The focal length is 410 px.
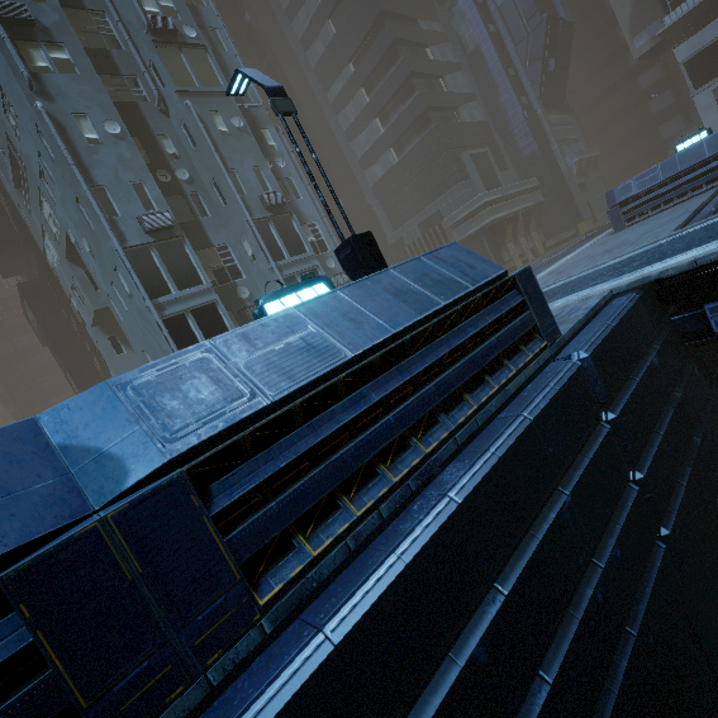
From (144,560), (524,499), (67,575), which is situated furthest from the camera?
(524,499)

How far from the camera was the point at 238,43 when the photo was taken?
130 ft

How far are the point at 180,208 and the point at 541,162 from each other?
1279 inches

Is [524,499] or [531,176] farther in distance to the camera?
[531,176]

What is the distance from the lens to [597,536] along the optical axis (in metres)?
4.58

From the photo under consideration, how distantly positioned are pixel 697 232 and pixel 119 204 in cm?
1867

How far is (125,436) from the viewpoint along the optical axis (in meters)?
2.81

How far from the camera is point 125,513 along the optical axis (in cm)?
239

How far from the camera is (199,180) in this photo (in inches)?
800

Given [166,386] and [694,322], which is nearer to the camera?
[166,386]

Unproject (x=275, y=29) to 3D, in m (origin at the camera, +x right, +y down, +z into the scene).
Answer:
(-7.77, -30.34, 38.75)

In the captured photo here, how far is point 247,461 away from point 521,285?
4.57 metres

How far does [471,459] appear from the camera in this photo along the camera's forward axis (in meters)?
3.97

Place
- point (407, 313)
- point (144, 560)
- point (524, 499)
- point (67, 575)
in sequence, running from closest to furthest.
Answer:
point (67, 575) < point (144, 560) < point (524, 499) < point (407, 313)

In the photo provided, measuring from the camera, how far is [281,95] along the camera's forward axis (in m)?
7.66

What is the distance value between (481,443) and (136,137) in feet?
71.8

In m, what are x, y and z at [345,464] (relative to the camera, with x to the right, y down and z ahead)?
(-0.12, 0.90, 3.39)

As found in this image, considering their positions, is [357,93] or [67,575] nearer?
[67,575]

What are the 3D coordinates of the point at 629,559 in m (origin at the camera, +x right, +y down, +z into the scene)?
(3.29, 2.44, 4.89)

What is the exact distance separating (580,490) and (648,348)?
394cm

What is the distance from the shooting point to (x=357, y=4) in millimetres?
34037

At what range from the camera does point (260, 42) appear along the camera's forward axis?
38.7m

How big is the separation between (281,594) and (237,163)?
21218mm
